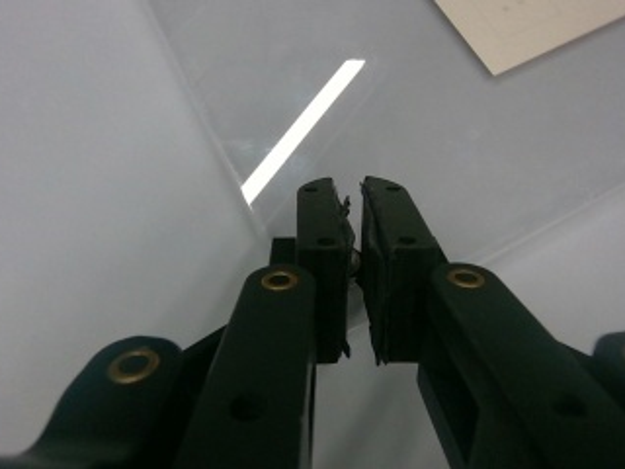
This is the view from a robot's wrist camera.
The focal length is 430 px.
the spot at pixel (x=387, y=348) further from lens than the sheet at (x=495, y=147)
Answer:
no
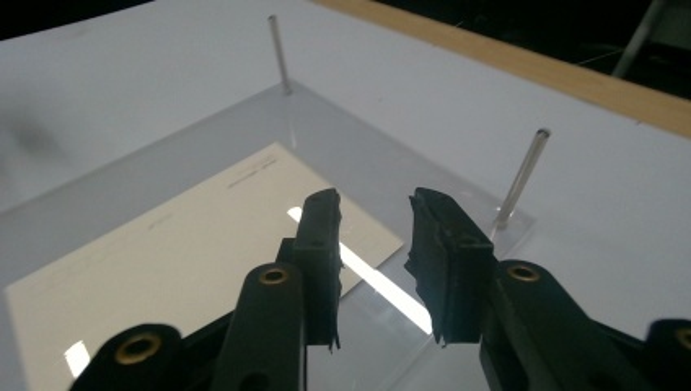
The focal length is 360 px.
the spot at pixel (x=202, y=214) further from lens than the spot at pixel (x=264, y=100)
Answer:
no
